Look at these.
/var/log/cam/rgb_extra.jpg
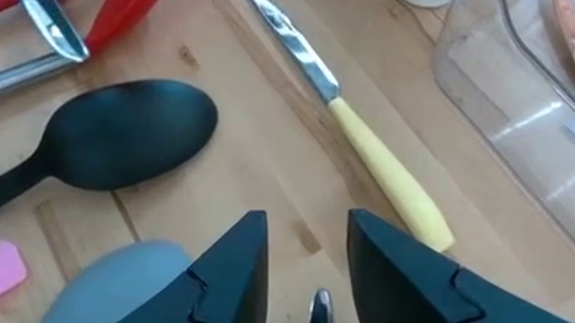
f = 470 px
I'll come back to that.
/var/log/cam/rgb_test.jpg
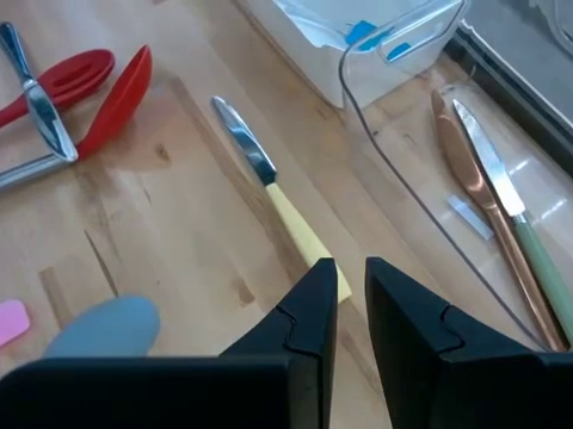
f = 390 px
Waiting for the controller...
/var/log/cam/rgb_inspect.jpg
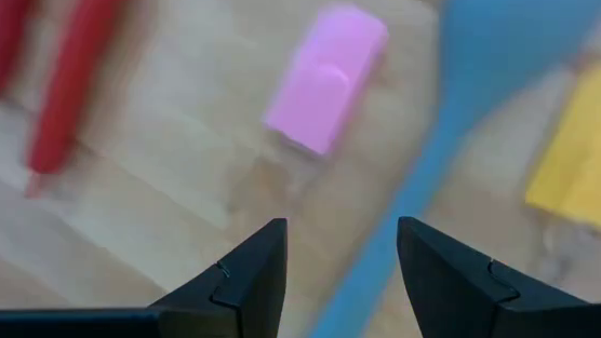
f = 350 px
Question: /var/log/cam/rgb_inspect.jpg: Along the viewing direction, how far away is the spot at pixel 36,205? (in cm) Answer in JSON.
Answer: {"result_cm": 20.6}

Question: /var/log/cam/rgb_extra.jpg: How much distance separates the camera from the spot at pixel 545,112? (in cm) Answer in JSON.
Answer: {"result_cm": 30.1}

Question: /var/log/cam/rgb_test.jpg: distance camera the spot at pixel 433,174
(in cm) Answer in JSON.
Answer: {"result_cm": 31.7}

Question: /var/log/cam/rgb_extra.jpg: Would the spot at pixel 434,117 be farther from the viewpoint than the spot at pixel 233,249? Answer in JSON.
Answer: {"result": true}

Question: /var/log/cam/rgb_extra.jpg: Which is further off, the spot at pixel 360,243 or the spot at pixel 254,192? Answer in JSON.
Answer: {"result": "spot at pixel 254,192"}

